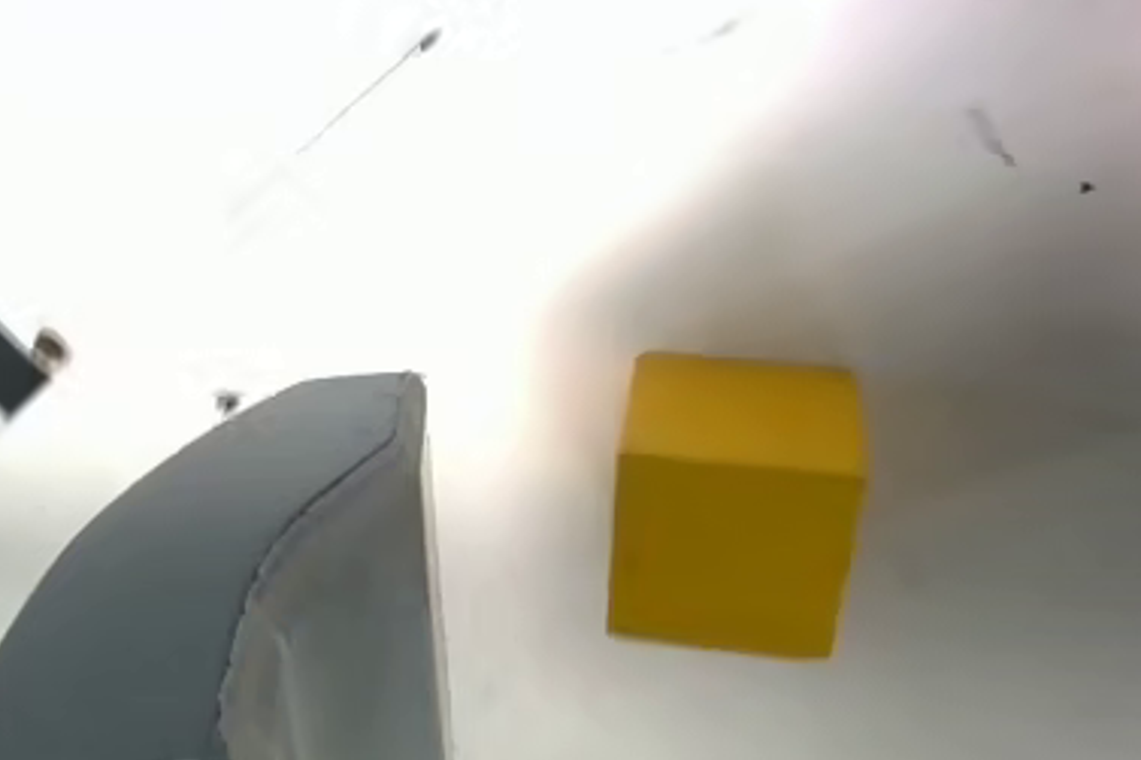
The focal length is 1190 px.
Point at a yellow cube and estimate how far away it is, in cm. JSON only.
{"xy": [739, 464], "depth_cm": 19.3}
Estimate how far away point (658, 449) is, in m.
0.197
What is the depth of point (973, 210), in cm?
20.0
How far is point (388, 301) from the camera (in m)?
0.237
